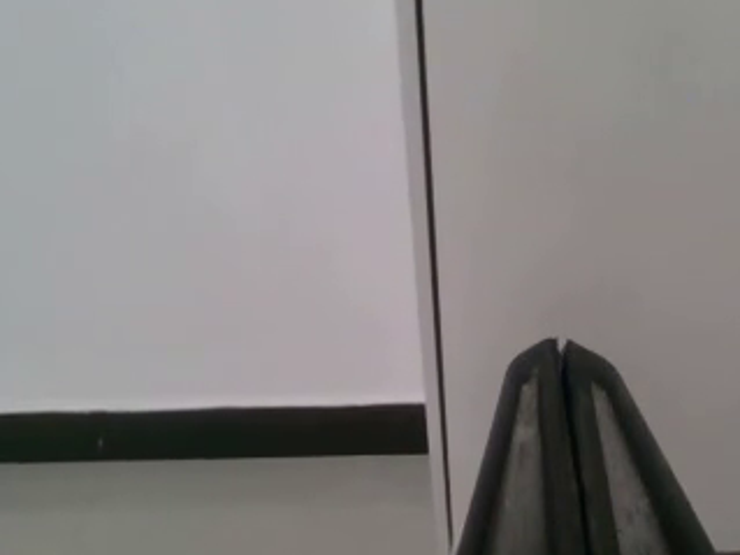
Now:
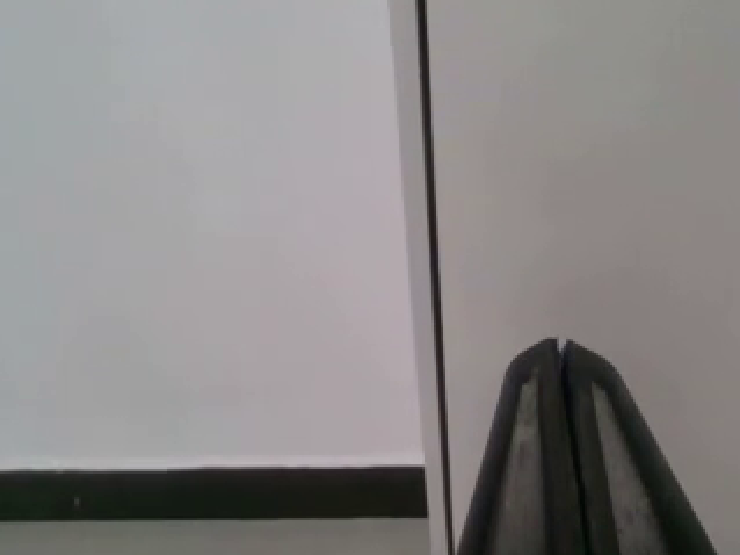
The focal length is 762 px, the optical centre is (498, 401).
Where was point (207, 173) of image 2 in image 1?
[226, 128]
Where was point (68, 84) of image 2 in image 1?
[105, 49]
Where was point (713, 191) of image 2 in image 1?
[649, 100]
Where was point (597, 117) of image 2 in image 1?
[556, 38]
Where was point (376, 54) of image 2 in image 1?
[375, 19]
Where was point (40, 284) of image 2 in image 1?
[74, 233]
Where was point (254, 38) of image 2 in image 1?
[268, 6]
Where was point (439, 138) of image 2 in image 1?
[436, 55]
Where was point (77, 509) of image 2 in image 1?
[102, 449]
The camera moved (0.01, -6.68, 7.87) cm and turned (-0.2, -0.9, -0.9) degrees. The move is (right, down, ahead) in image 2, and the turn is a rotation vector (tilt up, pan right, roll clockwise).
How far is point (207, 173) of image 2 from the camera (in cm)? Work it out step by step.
Same point in image 1: (226, 128)
Lens distortion: small
Without the rotation = (226, 128) rotated by (0.2, 0.9, 0.9) degrees = (243, 122)
Parallax in y = 122 - 173 = -51 px
Pixels from centre = 122 - 401 = -279 px
Depth = (focal length * move down - pixels from centre * move ahead) / parallax = (762 * (-6.68) - (-279) * 7.87) / (-51) = (-5090.16 - (-2195.73)) / (-51) = -2894.43 / (-51) = 56.8 cm
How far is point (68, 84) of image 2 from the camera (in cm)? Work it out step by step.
Same point in image 1: (105, 49)
Lens distortion: small
Without the rotation = (105, 49) rotated by (0.2, 0.9, 0.9) degrees = (125, 43)
Parallax in x = 125 - 68 = 57 px
Pixels from centre = 125 - 498 = -373 px
Depth = (focal length * move right - pixels from centre * move ahead) / parallax = (762 * 0.01 - (-373) * 7.87) / 57 = (7.62 - (-2935.51)) / 57 = 2943.13 / 57 = 51.6 cm
